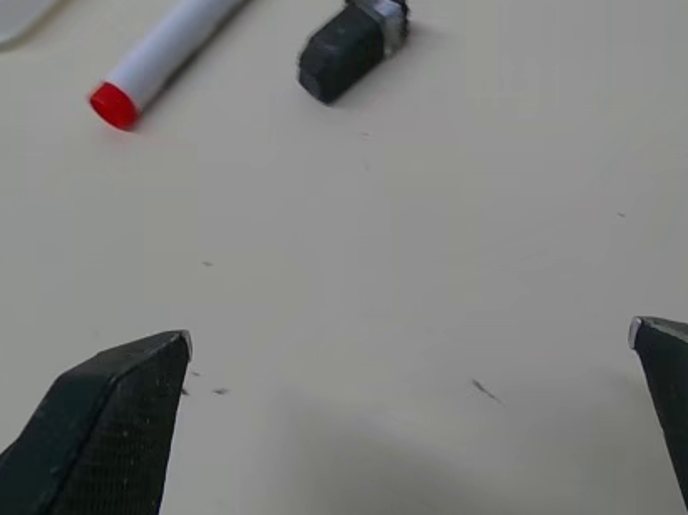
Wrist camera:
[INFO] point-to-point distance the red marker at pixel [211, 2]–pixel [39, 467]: 7.5 in
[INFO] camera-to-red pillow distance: can't see any red pillow
